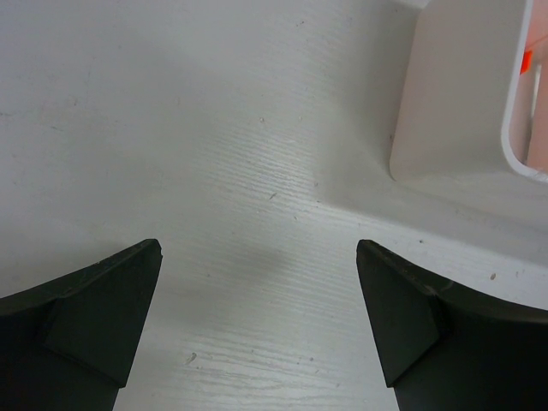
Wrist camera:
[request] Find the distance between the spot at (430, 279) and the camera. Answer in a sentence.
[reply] Along the camera's viewing axis, the spot at (430, 279) is 4 inches out.
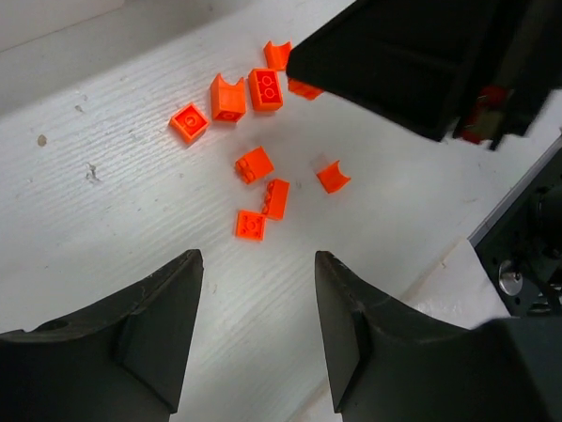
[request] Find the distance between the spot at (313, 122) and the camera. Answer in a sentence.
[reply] Along the camera's viewing axis, the spot at (313, 122) is 10 inches out.
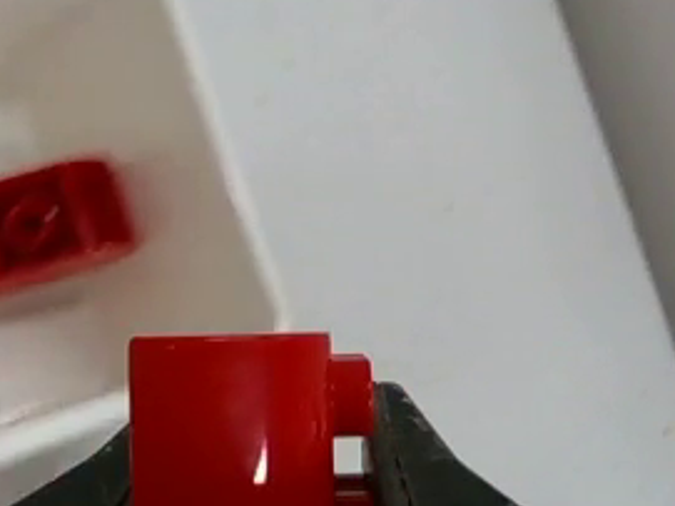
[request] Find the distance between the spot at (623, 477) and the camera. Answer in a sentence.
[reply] Along the camera's viewing axis, the spot at (623, 477) is 22 inches out.
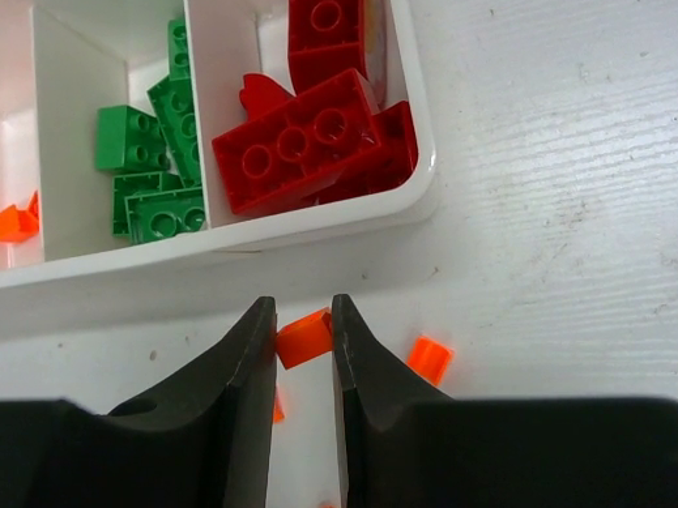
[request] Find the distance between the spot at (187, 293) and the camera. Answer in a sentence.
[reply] Along the camera's viewing axis, the spot at (187, 293) is 11 inches out.
